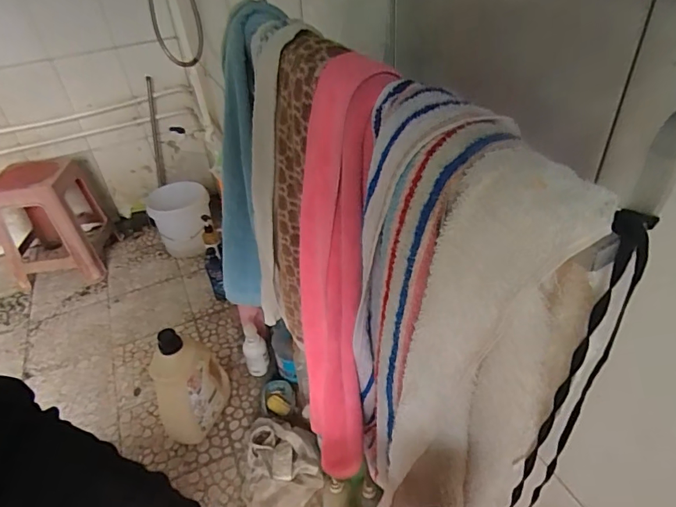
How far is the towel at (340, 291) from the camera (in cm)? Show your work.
Edges: (359, 53), (322, 463)
Real span ≈ 36.2 cm
Apparent span = √((359 − 322)² + (463 − 53)²) = 412 px
Focal length ≈ 460 px
Depth = focal length × real span / apparent span = 460 × 36.2 / 412 = 40.4 cm
